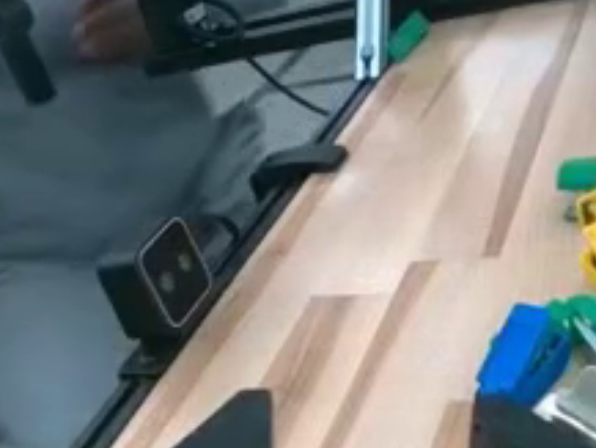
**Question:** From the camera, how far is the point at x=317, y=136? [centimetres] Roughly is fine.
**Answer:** The depth is 62 cm.

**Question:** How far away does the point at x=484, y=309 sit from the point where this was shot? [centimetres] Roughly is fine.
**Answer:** Looks like 38 cm.

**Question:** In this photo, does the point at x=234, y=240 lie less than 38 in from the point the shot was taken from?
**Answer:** yes

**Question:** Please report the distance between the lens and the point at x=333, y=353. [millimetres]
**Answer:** Estimated at 388 mm.

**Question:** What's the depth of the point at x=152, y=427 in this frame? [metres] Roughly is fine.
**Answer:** 0.38 m.

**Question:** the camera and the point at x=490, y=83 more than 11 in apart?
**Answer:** yes

